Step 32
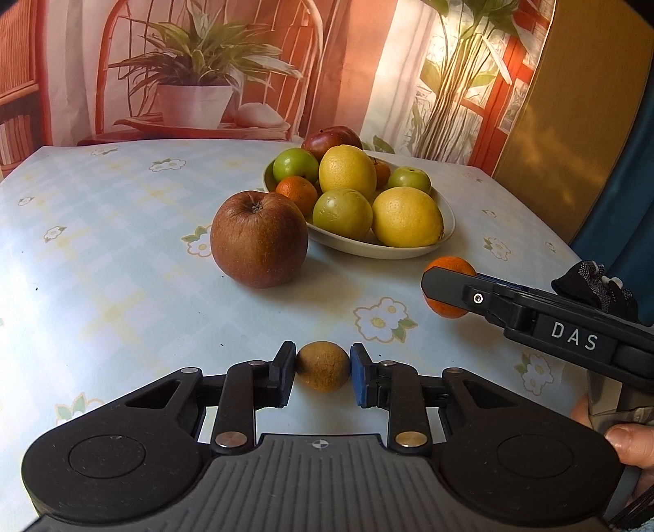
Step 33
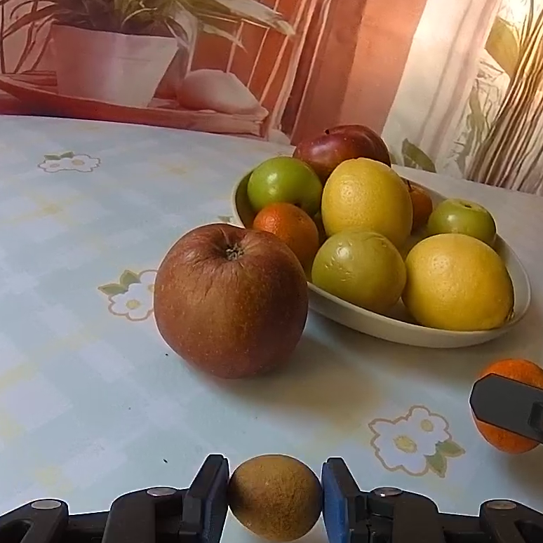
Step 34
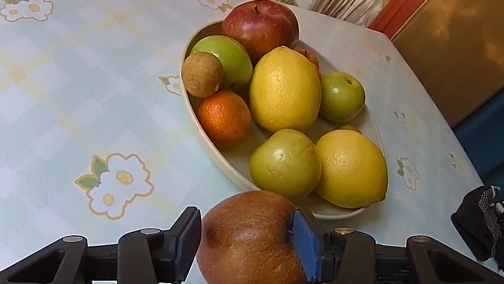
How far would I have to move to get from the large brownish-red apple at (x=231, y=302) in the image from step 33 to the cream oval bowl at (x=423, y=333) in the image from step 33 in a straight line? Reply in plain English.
Estimated: 10.0 centimeters.

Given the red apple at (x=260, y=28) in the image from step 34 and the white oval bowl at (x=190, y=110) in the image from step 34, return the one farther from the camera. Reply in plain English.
It would be the red apple.

